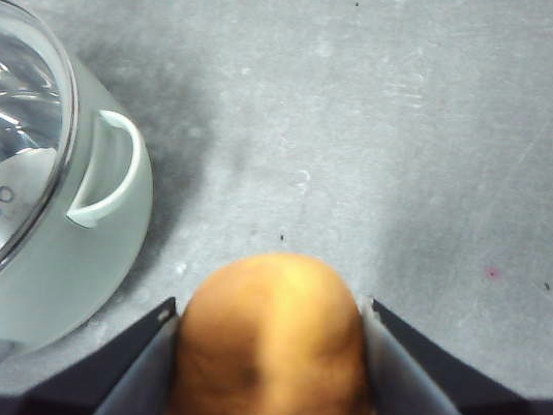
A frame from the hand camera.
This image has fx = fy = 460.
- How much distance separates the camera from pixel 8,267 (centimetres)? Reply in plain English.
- The distance from the camera to pixel 8,267 is 25.5 cm.
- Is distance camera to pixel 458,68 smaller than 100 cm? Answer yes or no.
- Yes
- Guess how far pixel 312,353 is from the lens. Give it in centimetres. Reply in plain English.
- Pixel 312,353 lies at roughly 10.1 cm from the camera.
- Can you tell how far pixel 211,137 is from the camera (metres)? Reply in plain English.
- From where the picture was taken, pixel 211,137 is about 0.420 m away.
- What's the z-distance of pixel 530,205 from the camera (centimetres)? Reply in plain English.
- Relative to the camera, pixel 530,205 sits at a depth of 35.8 cm.
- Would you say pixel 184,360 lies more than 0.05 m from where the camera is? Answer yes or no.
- Yes
